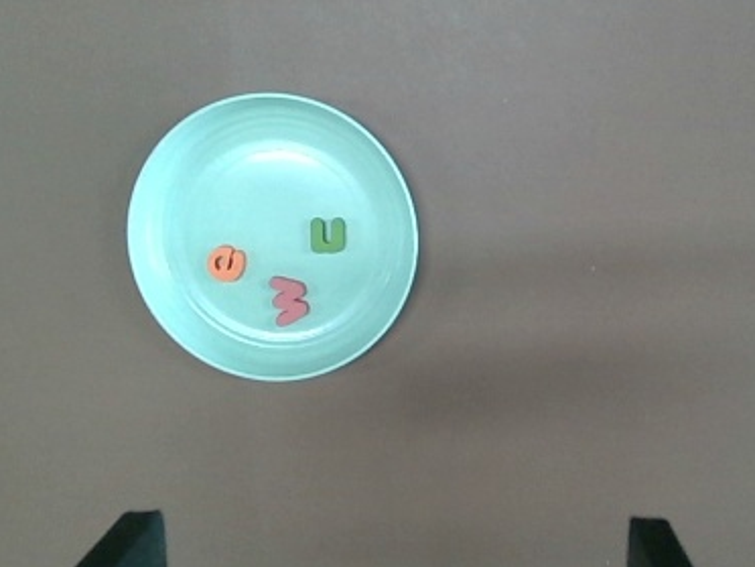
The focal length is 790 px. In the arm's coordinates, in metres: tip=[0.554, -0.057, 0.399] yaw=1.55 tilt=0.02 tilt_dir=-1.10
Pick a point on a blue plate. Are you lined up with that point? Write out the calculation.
Blue plate: pixel (272, 232)
Spot straight below the gripper: (446, 260)
Error right in the picture ≈ -0.122 m
Error up in the picture ≈ 0.021 m
Picture right, in the arm's axes = (cos(yaw), sin(yaw)) = (cos(1.55), sin(1.55)) = (0.021, 1.000)
Picture up, in the arm's axes = (-sin(yaw), cos(yaw)) = (-1.000, 0.021)
Move = error right * picture right + error up * picture up = -0.122 * (0.021, 1.000) + 0.021 * (-1.000, 0.021) = (-0.024, -0.122) m
New position = tip + move = (0.554, -0.057) + (-0.024, -0.122) = (0.530, -0.179) m
Distance to move = sqrt((-0.024)^2 + (-0.122)^2) = 0.124 m
Lined up (within 0.02 m)? 0.124 >= 0.02, so no
